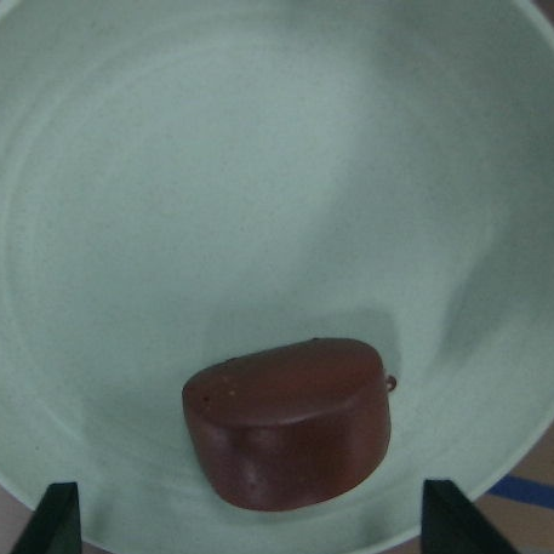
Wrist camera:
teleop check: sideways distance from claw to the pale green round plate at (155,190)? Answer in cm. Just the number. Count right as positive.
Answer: -2.7
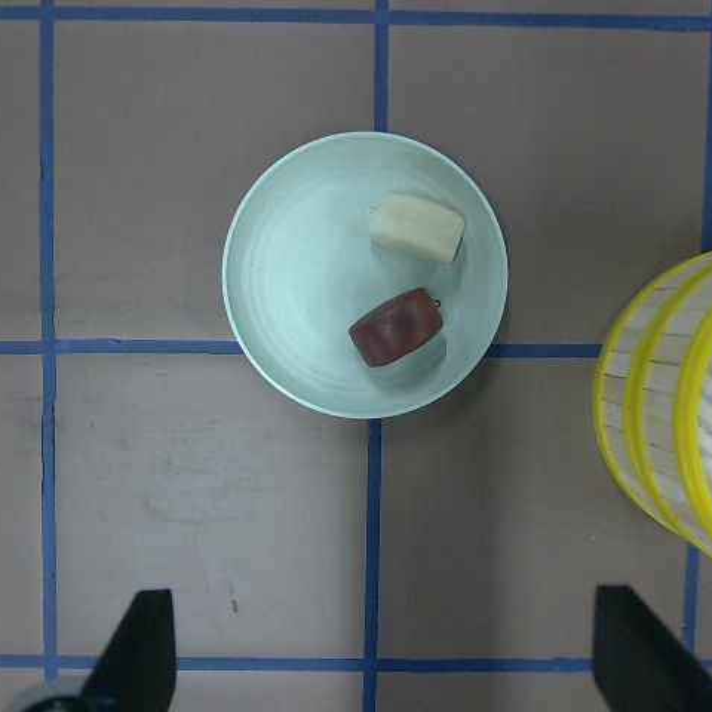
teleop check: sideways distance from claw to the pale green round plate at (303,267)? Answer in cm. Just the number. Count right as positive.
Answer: -3.2
